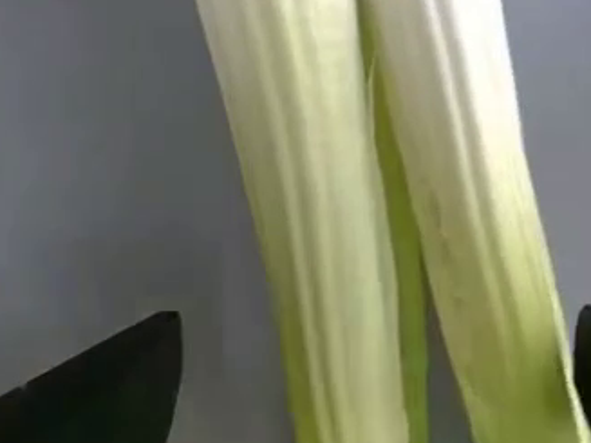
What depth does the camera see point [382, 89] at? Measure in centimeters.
10.1 cm
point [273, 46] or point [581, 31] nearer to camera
point [273, 46]
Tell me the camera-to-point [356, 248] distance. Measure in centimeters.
9.9 cm
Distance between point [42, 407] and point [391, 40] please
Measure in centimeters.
7.4 cm
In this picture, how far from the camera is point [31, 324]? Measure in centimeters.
12.5 cm
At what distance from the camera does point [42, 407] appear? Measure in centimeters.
7.0 cm
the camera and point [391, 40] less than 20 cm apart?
yep
